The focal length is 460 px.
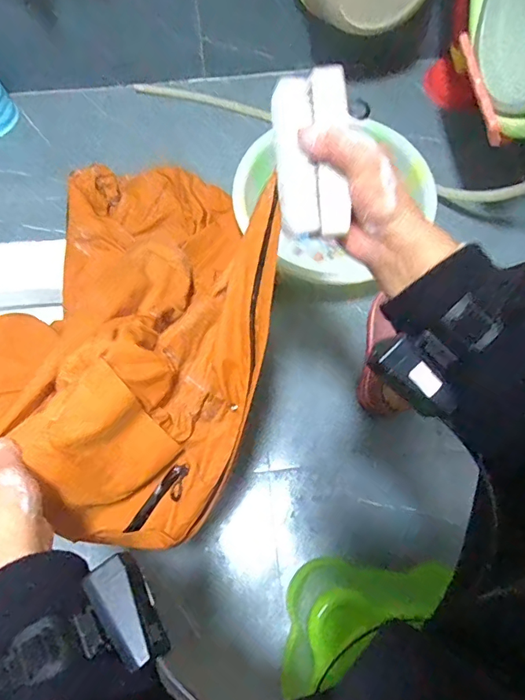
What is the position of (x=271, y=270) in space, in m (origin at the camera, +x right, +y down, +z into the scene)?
(0.008, -0.071, 0.411)

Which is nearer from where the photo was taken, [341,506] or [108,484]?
[108,484]

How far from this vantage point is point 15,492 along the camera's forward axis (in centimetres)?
35.7

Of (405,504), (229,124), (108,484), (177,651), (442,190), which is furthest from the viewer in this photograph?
(229,124)

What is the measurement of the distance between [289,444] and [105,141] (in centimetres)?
77.5

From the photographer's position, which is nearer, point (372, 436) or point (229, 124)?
point (372, 436)

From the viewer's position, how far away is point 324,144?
12.44 inches

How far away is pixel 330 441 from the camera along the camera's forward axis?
0.772 meters

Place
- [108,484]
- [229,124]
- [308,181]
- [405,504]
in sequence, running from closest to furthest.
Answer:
1. [308,181]
2. [108,484]
3. [405,504]
4. [229,124]

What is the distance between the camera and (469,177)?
3.518 ft

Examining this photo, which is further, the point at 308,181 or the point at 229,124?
the point at 229,124

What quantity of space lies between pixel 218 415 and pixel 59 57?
91.9 cm

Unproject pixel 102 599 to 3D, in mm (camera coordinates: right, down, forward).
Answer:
(-106, 165, 298)

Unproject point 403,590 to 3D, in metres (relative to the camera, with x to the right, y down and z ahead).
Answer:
(0.208, 0.355, 0.668)

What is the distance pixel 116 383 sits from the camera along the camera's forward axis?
0.447 m

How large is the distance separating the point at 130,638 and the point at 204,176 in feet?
3.017

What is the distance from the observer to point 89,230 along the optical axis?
869mm

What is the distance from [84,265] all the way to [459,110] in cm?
84.5

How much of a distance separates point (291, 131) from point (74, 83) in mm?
908

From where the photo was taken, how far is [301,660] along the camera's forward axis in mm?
572

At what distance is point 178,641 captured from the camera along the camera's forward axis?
2.128 feet

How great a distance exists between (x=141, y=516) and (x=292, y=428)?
331mm

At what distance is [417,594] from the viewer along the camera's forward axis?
667 mm
